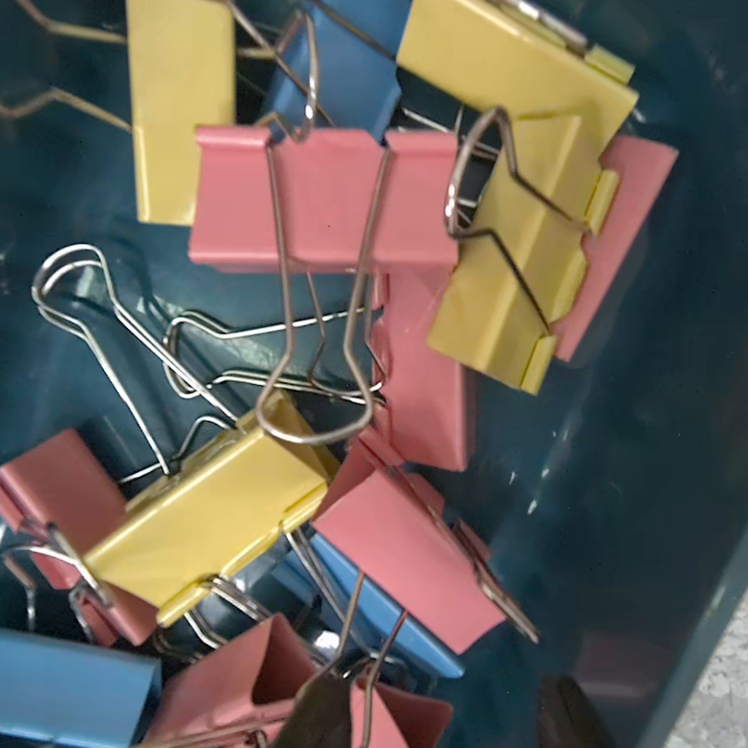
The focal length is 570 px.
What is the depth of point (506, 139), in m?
0.118
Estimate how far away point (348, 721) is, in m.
0.089
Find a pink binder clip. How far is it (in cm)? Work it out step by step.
Pixel: (325, 166)
Endpoints: (198, 198), (444, 200)
Apparent size = √((444 − 198)² + (200 − 198)²) = 246 px
True size ≈ 4.6 cm
Distance = focal length × true size / apparent size = 570 × 4.6 / 246 = 10.7 cm
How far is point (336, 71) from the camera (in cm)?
12.4
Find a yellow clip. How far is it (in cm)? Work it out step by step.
Pixel: (501, 56)
Endpoints: (412, 4), (621, 124)
Apparent size = √((621 − 412)² + (124 − 4)²) = 241 px
True size ≈ 4.9 cm
Distance = focal length × true size / apparent size = 570 × 4.9 / 241 = 11.6 cm
